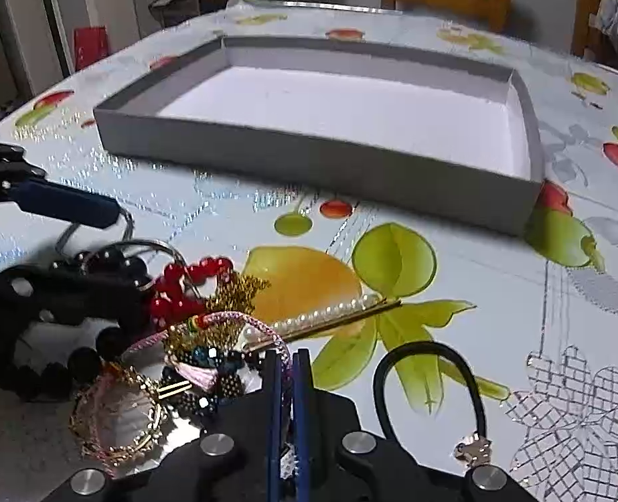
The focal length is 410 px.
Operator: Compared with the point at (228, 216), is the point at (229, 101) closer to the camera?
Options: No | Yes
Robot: No
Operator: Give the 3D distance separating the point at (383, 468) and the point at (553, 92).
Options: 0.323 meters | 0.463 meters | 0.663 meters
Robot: 0.463 meters
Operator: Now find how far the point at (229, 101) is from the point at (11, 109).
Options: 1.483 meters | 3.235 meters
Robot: 3.235 meters
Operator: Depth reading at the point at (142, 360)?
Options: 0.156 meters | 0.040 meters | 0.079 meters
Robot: 0.156 meters
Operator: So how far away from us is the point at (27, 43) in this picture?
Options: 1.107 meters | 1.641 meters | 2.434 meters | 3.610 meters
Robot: 2.434 meters
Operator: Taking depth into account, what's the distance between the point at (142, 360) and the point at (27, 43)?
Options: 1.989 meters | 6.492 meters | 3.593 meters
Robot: 3.593 meters
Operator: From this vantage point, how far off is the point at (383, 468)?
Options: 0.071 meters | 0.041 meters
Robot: 0.071 meters
